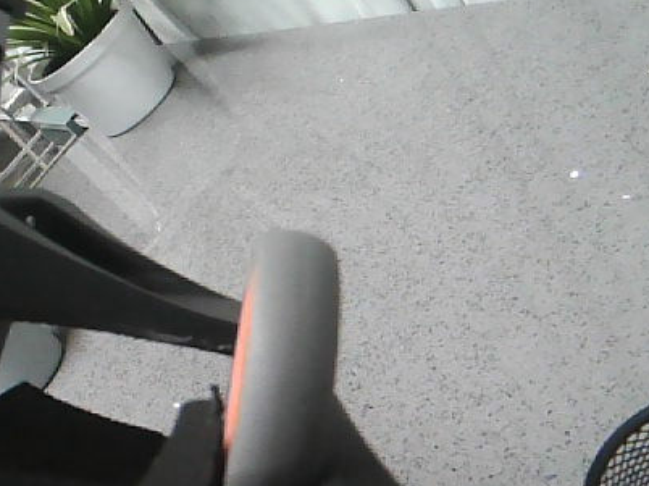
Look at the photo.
Which is closer: point 37,315, point 242,236? Return JSON.
Answer:
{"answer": "point 37,315"}
Which is closer: point 23,310, point 401,451? Return JSON.
Answer:
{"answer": "point 23,310"}
Which is closer: point 381,249, point 556,270? Return JSON.
Answer:
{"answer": "point 556,270"}
Point 575,299 is how far from the camera? [millimeters] Return JSON.
Answer:
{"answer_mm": 470}
